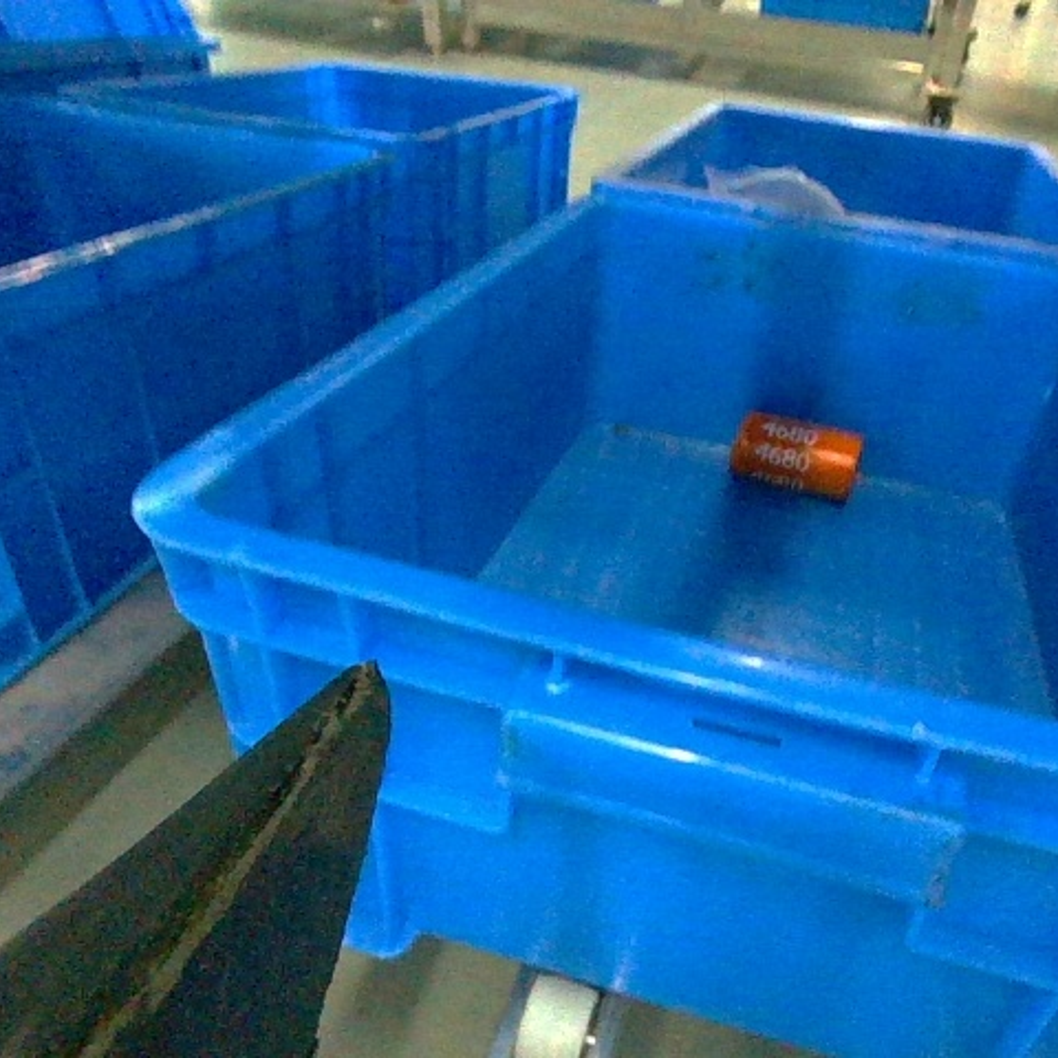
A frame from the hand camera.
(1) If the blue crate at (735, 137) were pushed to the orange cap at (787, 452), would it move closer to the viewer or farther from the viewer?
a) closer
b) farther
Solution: a
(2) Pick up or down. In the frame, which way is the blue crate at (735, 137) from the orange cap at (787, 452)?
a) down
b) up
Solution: b
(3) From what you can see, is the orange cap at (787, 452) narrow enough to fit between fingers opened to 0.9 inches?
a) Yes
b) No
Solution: b
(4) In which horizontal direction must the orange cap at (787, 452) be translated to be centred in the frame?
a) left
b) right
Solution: a
